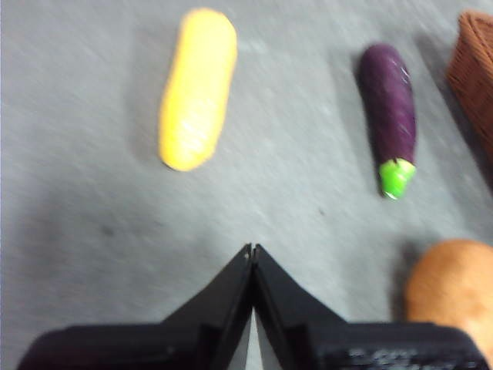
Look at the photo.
- which way vertically in the image should the gripper go to back away from the purple vegetable at <384, 76>, down or up?
- down
- Relative position in the image: is the purple vegetable at <384, 76> right or left of the wicker at <470, 73>?
- left
- Along the gripper's pointing axis, does a displacement of 20 cm bring the fingertips beyond the plane level with the wicker at <470, 73>?
- no
